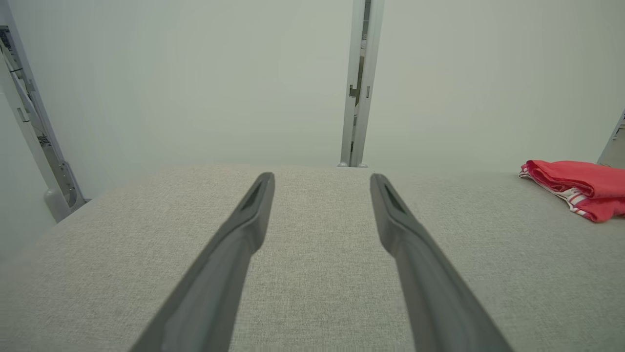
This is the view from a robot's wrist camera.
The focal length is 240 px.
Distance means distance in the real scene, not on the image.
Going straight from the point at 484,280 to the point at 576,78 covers 0.926 m.
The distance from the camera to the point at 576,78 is 0.731 m.
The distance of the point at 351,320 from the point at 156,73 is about 0.831 m.
